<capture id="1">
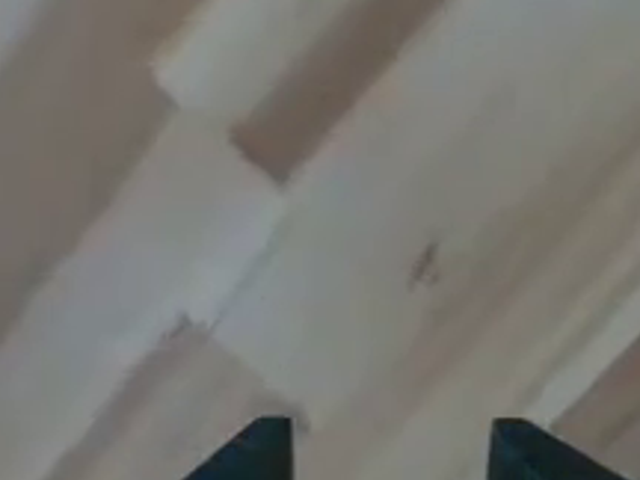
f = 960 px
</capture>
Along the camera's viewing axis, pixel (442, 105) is 23.3 cm out.
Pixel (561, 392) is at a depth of 23.7 cm.
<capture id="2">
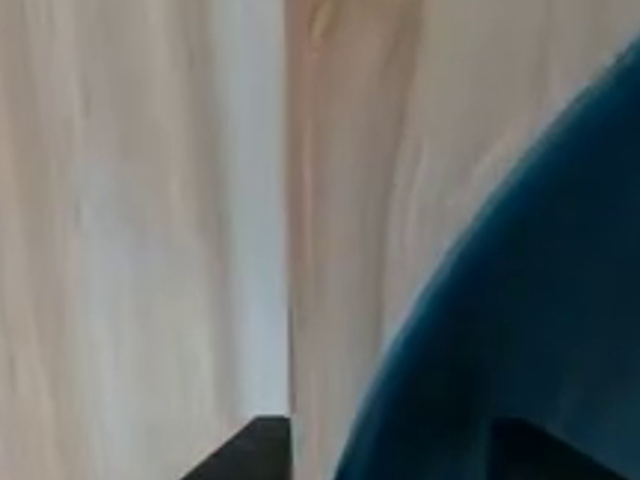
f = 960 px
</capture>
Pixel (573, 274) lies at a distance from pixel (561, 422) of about 2.0 cm.
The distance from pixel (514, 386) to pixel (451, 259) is 1.8 cm.
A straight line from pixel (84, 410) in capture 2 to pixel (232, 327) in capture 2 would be 2.6 cm long.
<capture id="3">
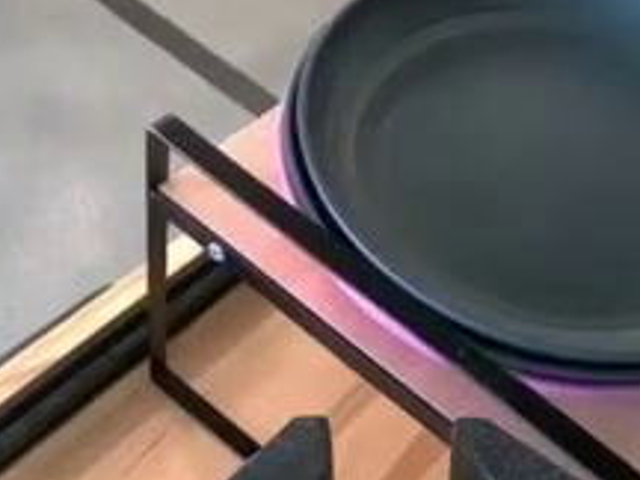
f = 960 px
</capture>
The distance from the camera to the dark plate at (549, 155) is 35.4 cm.
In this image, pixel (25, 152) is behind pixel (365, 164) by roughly 137.3 cm.
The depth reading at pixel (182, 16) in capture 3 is 205.4 cm.
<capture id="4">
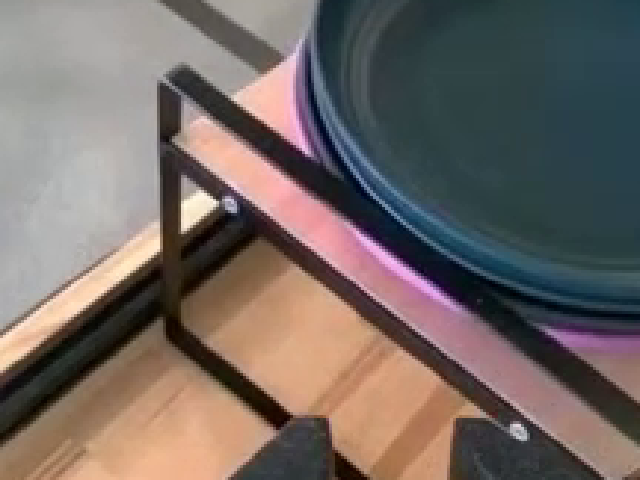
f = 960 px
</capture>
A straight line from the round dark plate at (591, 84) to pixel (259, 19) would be 169.4 cm long.
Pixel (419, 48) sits 35.5 cm from the camera.
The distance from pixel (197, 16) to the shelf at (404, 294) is 172.2 cm.
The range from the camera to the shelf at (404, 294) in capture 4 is 32.7 cm.
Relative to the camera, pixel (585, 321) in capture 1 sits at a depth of 23.5 cm.
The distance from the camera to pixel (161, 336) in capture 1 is 24.5 cm.
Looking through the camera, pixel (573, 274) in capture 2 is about 11.0 cm away.
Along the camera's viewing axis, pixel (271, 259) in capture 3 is 34.5 cm out.
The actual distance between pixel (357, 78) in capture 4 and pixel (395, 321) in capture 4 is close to 8.9 cm.
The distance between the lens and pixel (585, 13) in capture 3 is 38.9 cm.
